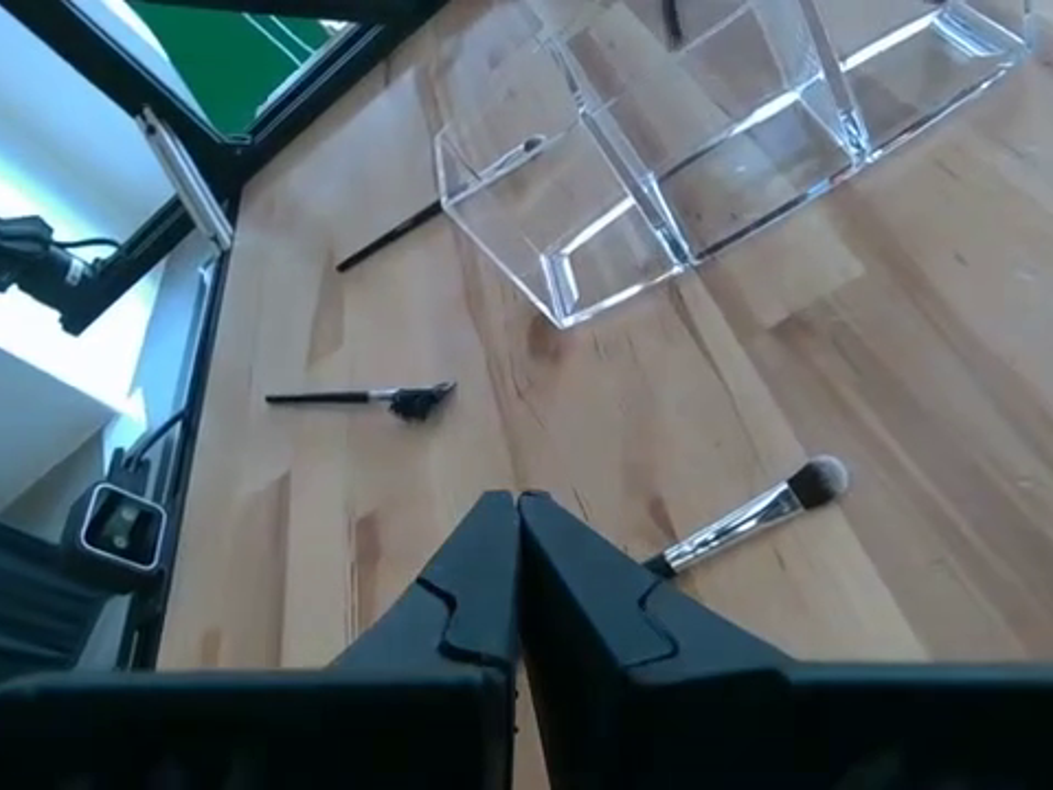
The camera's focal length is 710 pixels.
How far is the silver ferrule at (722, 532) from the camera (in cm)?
20.2
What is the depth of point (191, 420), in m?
0.484
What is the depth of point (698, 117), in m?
0.315
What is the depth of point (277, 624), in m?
0.316
